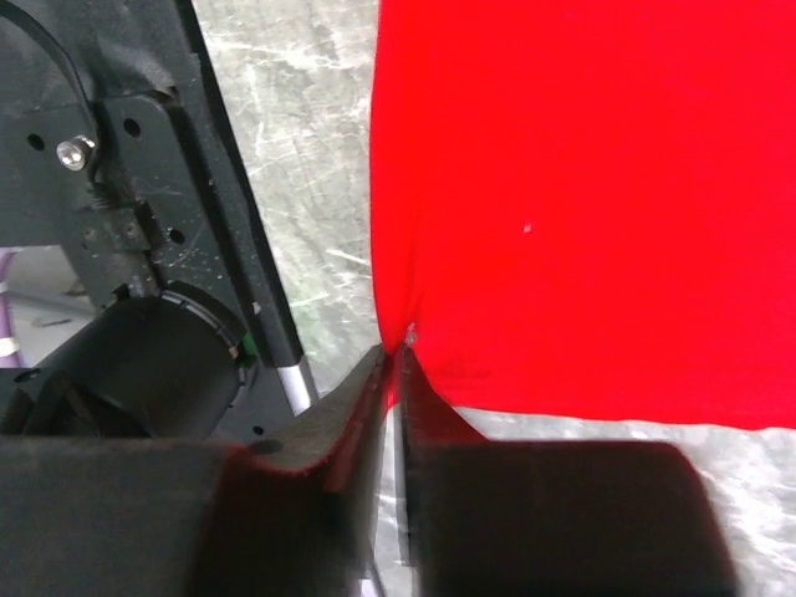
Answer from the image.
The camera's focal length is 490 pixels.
Input: Given the gripper's current pointing direction, how far ahead of the fingertips is the red cloth near (585, 161) in m? Just the number.
Output: 0.050
Input: In which direction and by how much should the end effector translate sideways to align with the red cloth near (585, 161) in m?
Output: right: 0.061
